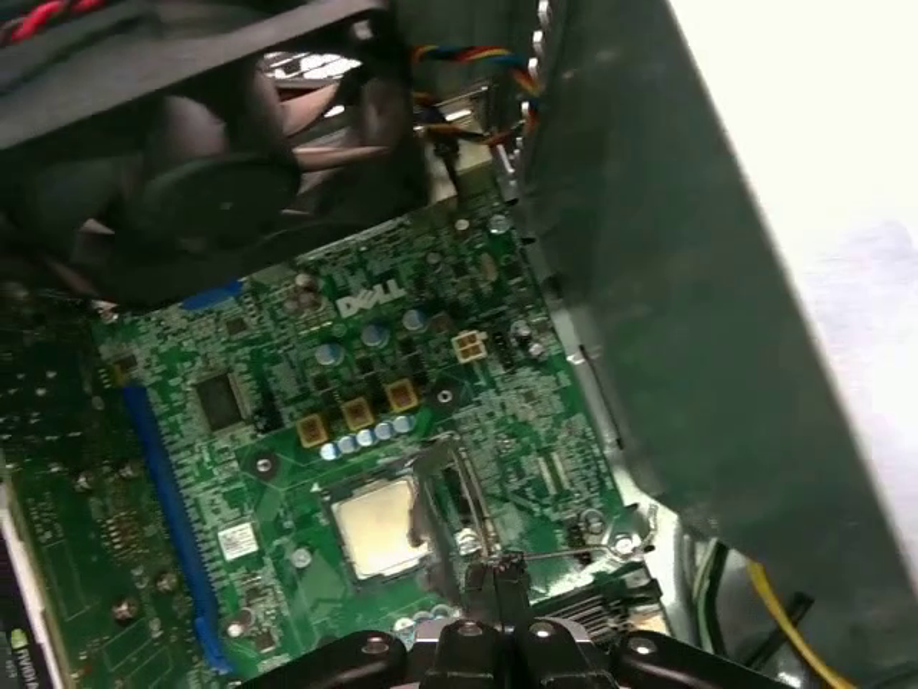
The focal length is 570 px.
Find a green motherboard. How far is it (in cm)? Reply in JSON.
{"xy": [370, 427], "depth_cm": 21.6}
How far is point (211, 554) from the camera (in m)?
0.219
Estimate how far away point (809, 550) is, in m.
0.103
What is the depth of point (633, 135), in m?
0.112
